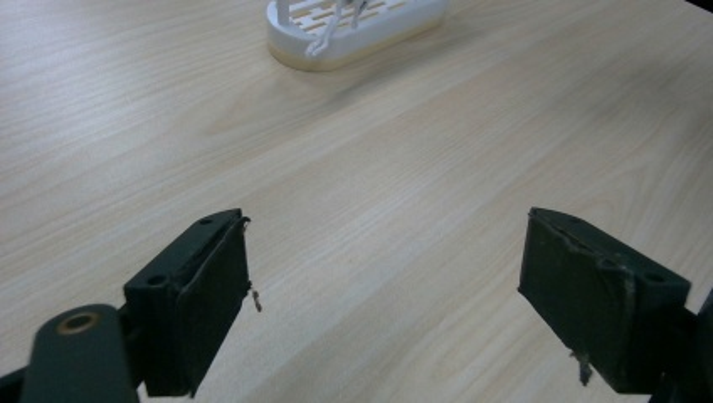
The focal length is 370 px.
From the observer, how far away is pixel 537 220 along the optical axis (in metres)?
0.086

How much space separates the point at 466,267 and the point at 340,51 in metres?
0.166

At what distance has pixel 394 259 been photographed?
18.0 cm

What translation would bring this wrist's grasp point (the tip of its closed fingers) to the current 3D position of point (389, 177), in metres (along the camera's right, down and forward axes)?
(0.009, -0.022, 0.097)

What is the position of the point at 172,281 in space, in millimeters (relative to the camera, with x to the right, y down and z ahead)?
(-33, 14, 65)

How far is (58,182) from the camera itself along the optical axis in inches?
7.09

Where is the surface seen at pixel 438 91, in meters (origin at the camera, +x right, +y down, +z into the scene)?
(0.059, -0.080, 0.263)

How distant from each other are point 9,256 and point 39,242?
0.011 meters

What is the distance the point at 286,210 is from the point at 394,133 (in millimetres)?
88

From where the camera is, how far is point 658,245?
20.8cm

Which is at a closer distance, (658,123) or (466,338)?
(466,338)

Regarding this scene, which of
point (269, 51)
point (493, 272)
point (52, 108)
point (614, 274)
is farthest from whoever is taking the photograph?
point (269, 51)

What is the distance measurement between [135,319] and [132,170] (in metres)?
0.152

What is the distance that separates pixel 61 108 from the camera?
208 mm

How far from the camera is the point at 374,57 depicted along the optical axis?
27.6 cm

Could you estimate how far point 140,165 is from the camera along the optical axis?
19.2 cm

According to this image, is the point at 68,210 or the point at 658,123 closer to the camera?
the point at 68,210

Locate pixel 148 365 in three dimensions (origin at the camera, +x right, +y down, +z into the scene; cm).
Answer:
(-3.8, 3.0, 6.7)

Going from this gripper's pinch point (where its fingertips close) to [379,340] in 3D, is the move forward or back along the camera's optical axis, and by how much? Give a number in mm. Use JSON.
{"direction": "forward", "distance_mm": 43}

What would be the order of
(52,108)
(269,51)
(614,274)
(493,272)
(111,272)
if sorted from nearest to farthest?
(614,274) < (111,272) < (493,272) < (52,108) < (269,51)

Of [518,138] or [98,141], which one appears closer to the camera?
[98,141]

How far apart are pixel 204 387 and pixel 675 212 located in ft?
0.912

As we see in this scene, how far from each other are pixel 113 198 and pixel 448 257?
0.169 metres

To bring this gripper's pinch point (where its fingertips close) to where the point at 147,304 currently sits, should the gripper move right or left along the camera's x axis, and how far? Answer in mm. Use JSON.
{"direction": "left", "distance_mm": 46}

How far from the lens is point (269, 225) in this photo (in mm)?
182

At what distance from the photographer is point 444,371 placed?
0.153 metres

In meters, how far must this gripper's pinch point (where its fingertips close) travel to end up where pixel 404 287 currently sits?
0.069
